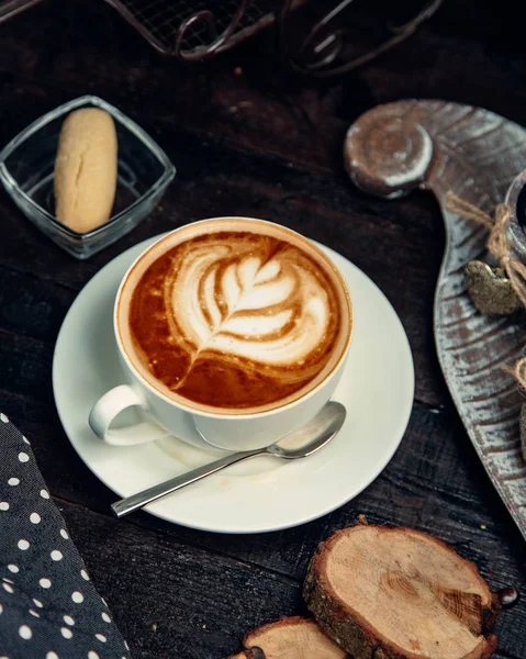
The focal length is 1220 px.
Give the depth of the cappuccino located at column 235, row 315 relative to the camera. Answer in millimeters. 508
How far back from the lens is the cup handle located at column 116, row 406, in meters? 0.490
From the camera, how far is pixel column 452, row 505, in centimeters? 54.3
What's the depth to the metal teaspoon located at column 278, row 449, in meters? 0.519
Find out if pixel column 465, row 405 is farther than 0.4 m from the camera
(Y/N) Y.
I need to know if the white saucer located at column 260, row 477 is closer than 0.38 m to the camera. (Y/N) N.
